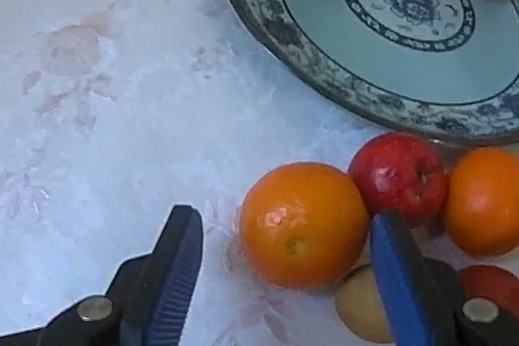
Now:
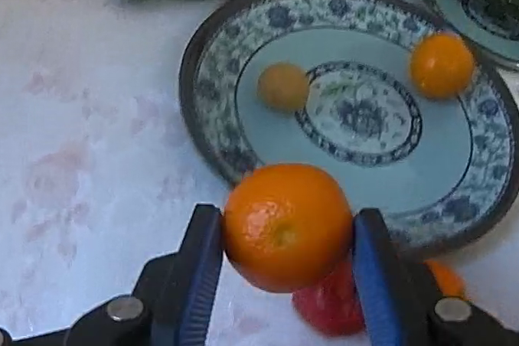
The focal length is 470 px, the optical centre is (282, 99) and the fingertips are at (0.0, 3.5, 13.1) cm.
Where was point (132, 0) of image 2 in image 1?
out of view
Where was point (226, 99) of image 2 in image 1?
out of view
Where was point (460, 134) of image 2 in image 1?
[514, 32]
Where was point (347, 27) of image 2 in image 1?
out of view
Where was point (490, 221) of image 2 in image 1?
out of view
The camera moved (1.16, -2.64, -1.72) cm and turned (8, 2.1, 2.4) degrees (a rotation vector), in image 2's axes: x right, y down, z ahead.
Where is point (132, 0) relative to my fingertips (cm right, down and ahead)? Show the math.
In image 1: out of view, so can't triangulate
Estimated depth ≈ 25.2 cm
Right of the camera ≈ -8.5 cm
Down from the camera ≈ -5.6 cm
From the fingertips = (right, down, depth) − fingertips = (-8.5, -5.6, 25.2) − (0.0, 3.5, 13.1) = (-8.5, -9.1, 12.1) cm
Would closing now pinch that exact spot? no
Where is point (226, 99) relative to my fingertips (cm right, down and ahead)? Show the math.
In image 1: out of view, so can't triangulate
Estimated depth ≈ 21.9 cm
Right of the camera = (x − centre x) × depth ÷ focal length = (226 − 282) × 21.9 ÷ 470 = -2.6 cm
Down from the camera = (y − centre y) × depth ÷ focal length = (99 − 99) × 21.9 ÷ 470 = 0.0 cm
From the fingertips = (right, down, depth) − fingertips = (-2.6, 0.0, 21.9) − (0.0, 3.5, 13.1) = (-2.6, -3.5, 8.8) cm
Would closing now pinch that exact spot? no
